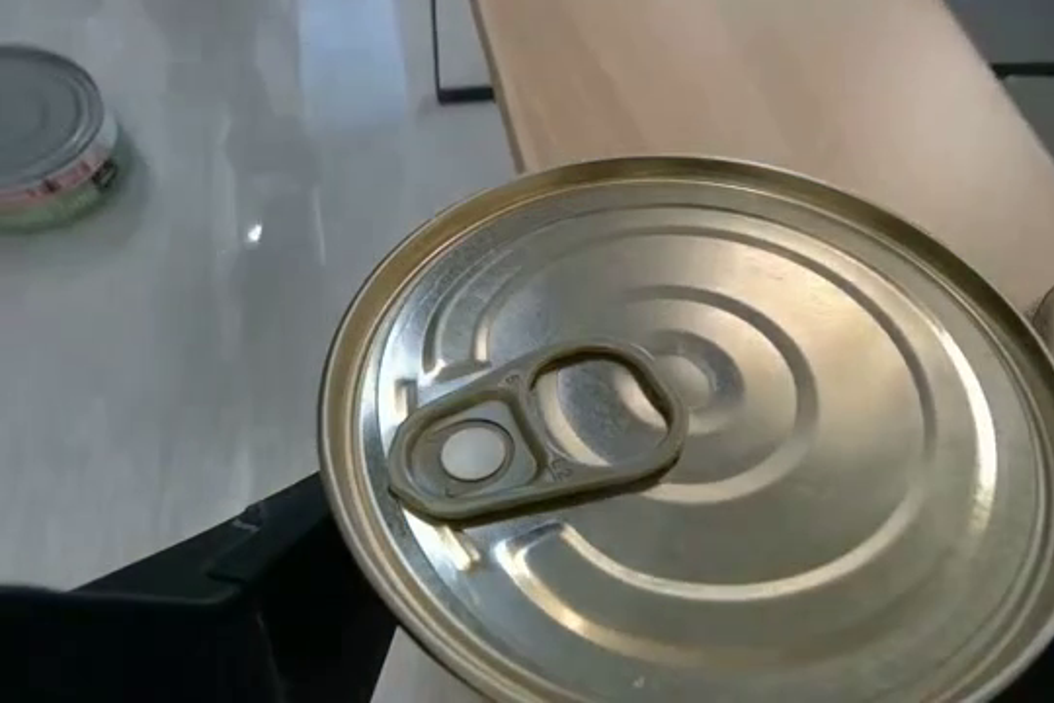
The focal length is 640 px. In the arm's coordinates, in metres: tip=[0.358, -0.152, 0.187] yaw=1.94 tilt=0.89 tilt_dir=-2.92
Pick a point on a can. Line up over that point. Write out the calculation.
Can: at (771, 516)
Spot straight below the gripper: (678, 457)
Error right in the picture ≈ 0.002 m
Error up in the picture ≈ -0.018 m
Picture right, in the arm's axes = (cos(yaw), sin(yaw)) = (cos(1.94), sin(1.94)) = (-0.361, 0.933)
Picture up, in the arm's axes = (-sin(yaw), cos(yaw)) = (-0.933, -0.361)
Move = error right × picture right + error up × picture up = 0.002 × (-0.361, 0.933) + (-0.018) × (-0.933, -0.361) = (0.016, 0.008) m
New position = tip + move = (0.358, -0.152) + (0.016, 0.008) = (0.374, -0.144) m
Distance to move = √(0.016² + 0.008²) = 0.018 m
Lined up to begin with (within 0.02 m)? 0.018 < 0.02, so yes
